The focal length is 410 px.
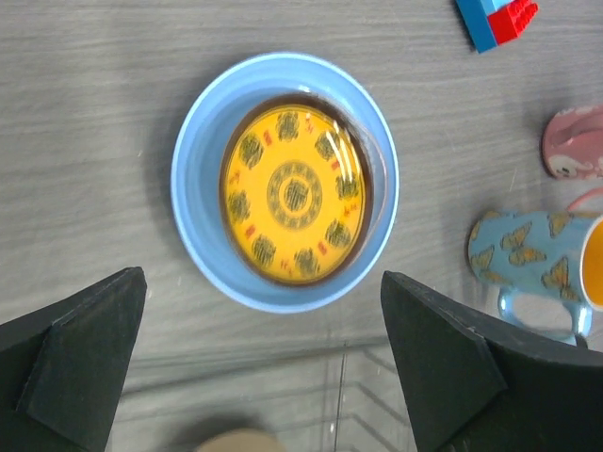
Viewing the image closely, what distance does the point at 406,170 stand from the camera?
408 millimetres

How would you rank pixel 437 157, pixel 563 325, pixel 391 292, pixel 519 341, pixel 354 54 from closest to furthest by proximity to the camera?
pixel 519 341, pixel 391 292, pixel 354 54, pixel 437 157, pixel 563 325

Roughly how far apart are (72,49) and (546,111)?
511mm

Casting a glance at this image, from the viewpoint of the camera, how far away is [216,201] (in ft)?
0.95

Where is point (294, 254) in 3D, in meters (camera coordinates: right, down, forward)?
(-0.006, 0.023, 0.330)

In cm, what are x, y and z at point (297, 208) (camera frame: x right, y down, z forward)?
(-0.4, -1.4, 33.0)

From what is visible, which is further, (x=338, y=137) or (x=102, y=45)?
(x=338, y=137)

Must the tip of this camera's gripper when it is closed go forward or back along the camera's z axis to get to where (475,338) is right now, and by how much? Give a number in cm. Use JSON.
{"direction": "back", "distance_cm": 6.3}

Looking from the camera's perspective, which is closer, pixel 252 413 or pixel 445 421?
pixel 445 421

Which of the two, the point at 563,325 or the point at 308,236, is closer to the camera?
the point at 308,236

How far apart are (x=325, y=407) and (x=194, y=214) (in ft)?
0.75

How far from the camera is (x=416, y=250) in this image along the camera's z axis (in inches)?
16.68

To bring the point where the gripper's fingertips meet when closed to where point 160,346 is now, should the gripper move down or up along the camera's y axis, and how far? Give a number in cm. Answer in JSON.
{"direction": "down", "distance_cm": 7.3}

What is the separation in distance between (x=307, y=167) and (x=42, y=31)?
0.682 feet

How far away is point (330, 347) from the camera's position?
1.247 ft

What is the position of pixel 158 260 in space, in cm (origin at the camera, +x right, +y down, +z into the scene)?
(-10.7, 2.6, 29.7)

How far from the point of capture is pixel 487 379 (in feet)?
0.26

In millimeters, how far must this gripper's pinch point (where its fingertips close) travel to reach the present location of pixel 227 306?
190

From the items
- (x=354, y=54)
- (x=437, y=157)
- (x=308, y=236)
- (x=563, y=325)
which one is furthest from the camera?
(x=563, y=325)

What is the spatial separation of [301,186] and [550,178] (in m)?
0.36

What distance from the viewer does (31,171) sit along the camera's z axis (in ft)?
0.83

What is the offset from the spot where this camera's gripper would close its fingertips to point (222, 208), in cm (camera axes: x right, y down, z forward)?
(-3.9, -3.0, 12.6)

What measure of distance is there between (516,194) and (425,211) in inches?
5.65

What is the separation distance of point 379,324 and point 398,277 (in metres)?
0.29

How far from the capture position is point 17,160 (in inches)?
9.75

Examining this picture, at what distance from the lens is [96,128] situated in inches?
10.61

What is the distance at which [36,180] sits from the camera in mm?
254
